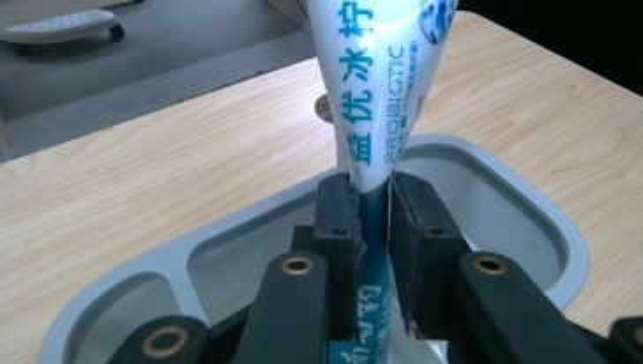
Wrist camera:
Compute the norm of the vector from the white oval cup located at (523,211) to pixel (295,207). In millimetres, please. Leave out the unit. 80
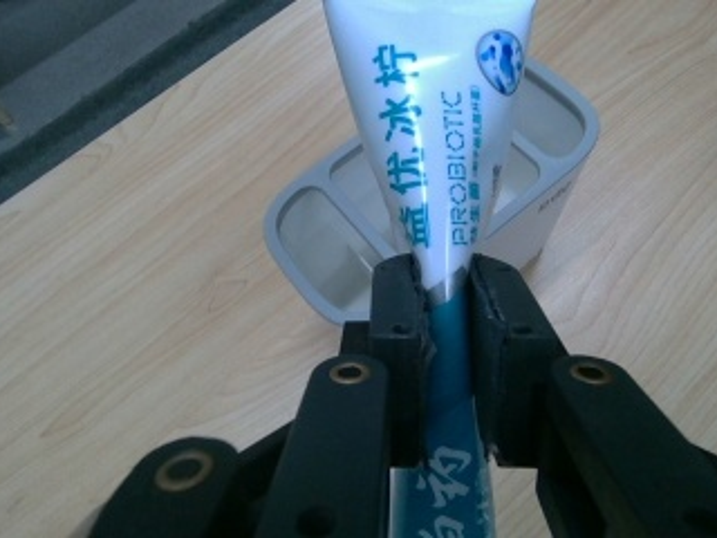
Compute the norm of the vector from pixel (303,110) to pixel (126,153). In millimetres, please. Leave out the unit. 143
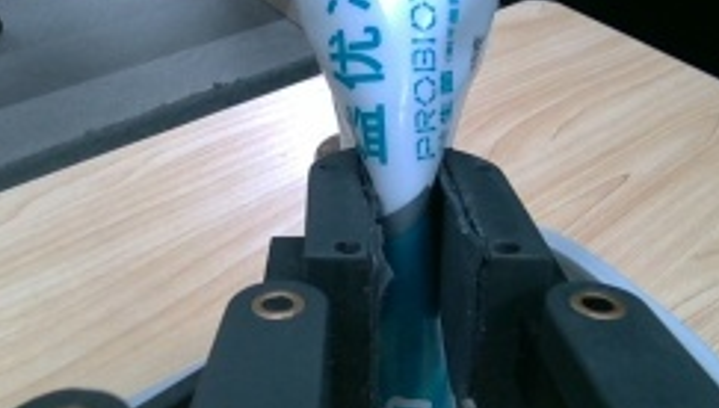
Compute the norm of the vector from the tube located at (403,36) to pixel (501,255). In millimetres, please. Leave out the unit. 32
